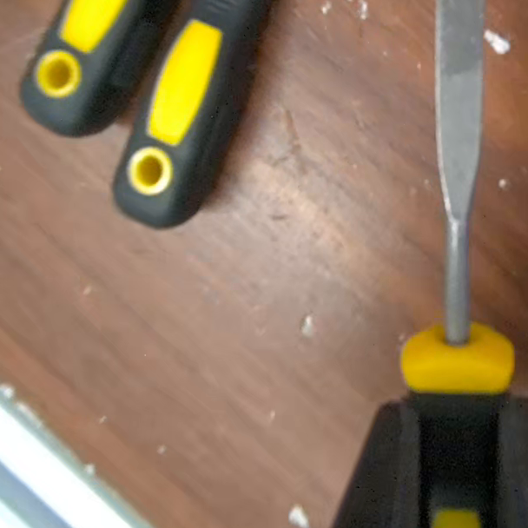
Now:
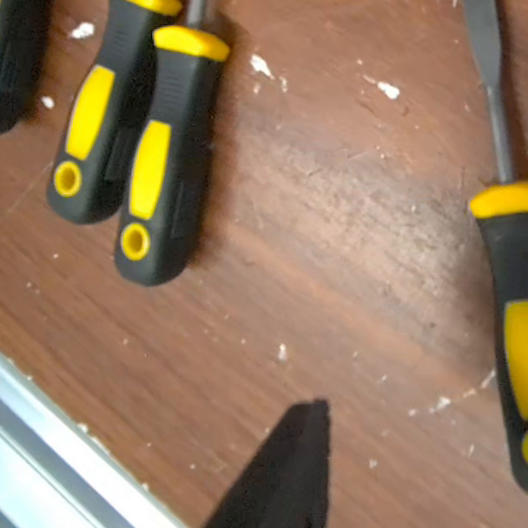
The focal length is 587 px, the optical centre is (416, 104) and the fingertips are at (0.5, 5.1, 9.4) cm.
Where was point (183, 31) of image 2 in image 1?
out of view
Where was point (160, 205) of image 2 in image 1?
[192, 130]
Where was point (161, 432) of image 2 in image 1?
[122, 406]
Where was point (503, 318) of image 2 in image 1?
out of view
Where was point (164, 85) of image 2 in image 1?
out of view
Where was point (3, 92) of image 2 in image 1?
out of view
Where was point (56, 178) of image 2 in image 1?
[39, 70]
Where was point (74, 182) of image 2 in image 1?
[67, 80]
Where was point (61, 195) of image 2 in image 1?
[44, 94]
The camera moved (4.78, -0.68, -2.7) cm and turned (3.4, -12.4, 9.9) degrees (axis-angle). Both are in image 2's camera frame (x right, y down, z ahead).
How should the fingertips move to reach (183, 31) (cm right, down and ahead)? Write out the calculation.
Same point in image 1: out of view, so can't triangulate
Depth by eye ≈ 14.8 cm
Right of the camera = (x - centre x) * depth / focal length = (183 - 416) * 14.8 / 587 = -5.9 cm
Down from the camera = (y - centre y) * depth / focal length = (31 - 104) * 14.8 / 587 = -1.8 cm
From the fingertips = (right, down, depth) - fingertips = (-5.9, -1.8, 14.8) - (0.5, 5.1, 9.4) = (-6.4, -6.9, 5.4) cm
Is that point where the fingertips would close? no
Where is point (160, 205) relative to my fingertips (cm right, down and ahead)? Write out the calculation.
Same point in image 1: (192, 130)
Lens distortion: small
With the camera's turn undone = (192, 130) rotated by (-3.4, 12.4, -9.9) degrees = (337, 188)
Disparity in x = 337 - 160 = 177 px
Pixels from centre = 337 - 416 = -79 px
Depth = (focal length * move right - pixels from centre * move ahead) / disparity = (587 * 4.78 - (-79) * (-2.7)) / 177 = (2805.86 - 213.3) / 177 = 2592.56 / 177 = 14.6 cm
Right of the camera = (x - centre x) * depth / focal length = (160 - 416) * 14.6 / 587 = -6.4 cm
Down from the camera = (y - centre y) * depth / focal length = (205 - 104) * 14.6 / 587 = 2.5 cm
From the fingertips = (right, down, depth) - fingertips = (-6.4, 2.5, 14.6) - (0.5, 5.1, 9.4) = (-6.9, -2.6, 5.2) cm
Is that point where the fingertips would close? no
